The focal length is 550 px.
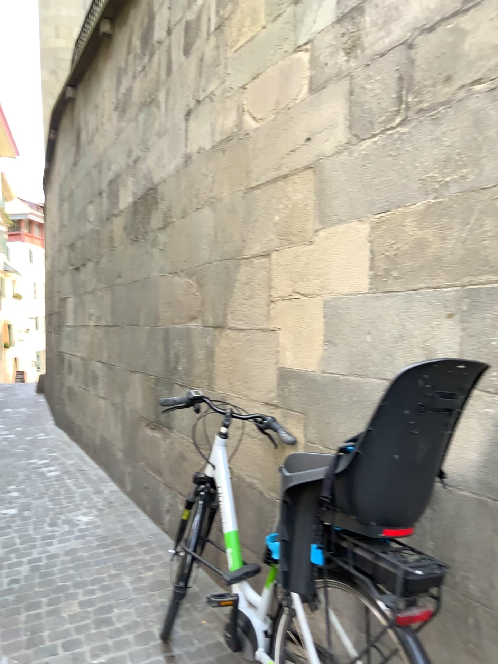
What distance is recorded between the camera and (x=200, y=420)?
127 inches

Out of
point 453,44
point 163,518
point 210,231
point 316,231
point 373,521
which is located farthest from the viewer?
point 163,518

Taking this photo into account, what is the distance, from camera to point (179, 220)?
11.5ft

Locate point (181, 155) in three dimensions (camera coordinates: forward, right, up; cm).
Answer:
(344, -43, 109)

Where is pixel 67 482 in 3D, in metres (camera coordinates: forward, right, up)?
(4.84, -1.61, -1.34)

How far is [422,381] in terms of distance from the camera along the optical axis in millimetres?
1328

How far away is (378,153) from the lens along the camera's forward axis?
6.22 ft

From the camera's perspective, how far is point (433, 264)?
1679 millimetres

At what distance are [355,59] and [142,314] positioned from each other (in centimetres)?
255

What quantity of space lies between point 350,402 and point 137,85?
3.50 meters

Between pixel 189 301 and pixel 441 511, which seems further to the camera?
pixel 189 301

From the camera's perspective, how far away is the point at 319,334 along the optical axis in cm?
217

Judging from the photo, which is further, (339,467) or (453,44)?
(453,44)

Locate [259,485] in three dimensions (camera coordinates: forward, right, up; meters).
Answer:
(2.54, 0.04, -0.72)

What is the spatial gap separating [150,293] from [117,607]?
2065 millimetres

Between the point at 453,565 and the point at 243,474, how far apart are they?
1.16m

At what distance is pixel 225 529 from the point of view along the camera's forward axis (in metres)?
2.21

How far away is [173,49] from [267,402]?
249 centimetres

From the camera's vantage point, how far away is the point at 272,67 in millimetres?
2502

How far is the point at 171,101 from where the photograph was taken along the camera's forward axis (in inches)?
142

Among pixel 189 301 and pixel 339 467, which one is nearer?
pixel 339 467

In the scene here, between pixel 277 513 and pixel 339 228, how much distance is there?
1.27 m

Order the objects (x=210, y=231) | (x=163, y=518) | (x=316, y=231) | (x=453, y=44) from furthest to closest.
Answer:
1. (x=163, y=518)
2. (x=210, y=231)
3. (x=316, y=231)
4. (x=453, y=44)
